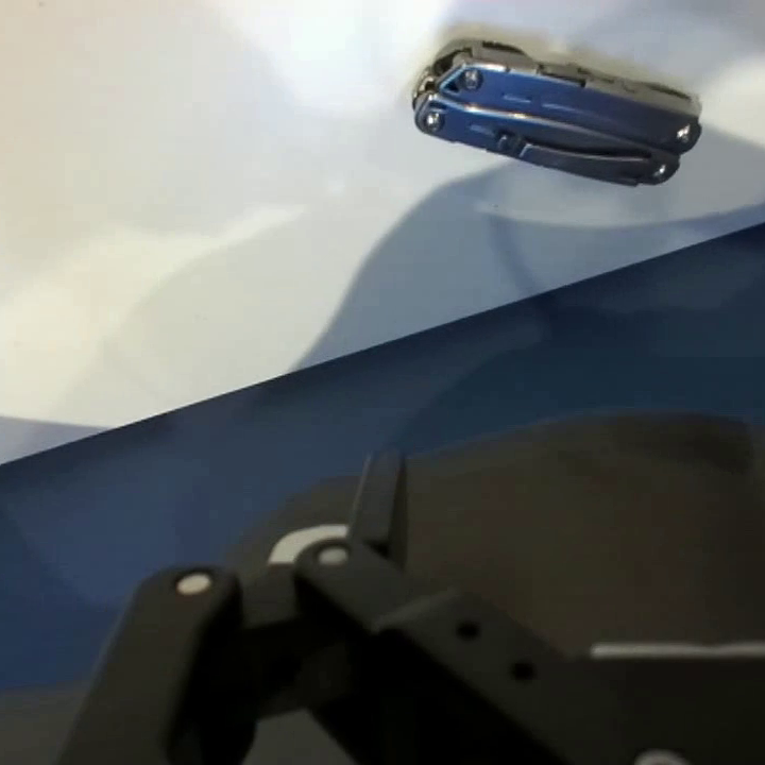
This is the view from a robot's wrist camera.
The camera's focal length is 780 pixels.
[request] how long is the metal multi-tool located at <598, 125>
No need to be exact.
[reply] My estimate is 10 cm.
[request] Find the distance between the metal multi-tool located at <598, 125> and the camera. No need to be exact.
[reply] Roughly 27 cm from the viewpoint.
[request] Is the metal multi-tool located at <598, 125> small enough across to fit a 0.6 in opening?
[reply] no
